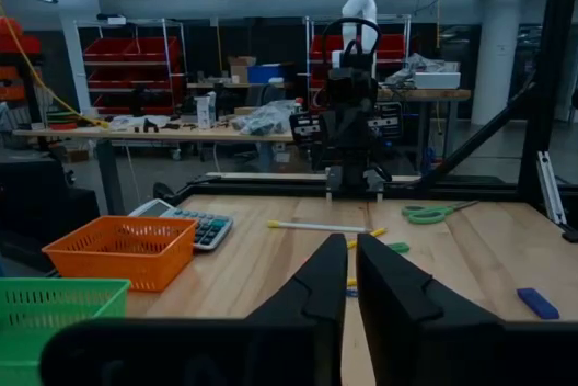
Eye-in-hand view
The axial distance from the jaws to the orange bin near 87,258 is 0.267 m.
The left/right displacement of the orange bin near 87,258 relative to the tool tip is 0.292 m left.
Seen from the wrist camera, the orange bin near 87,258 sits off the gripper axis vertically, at 0.161 m down.
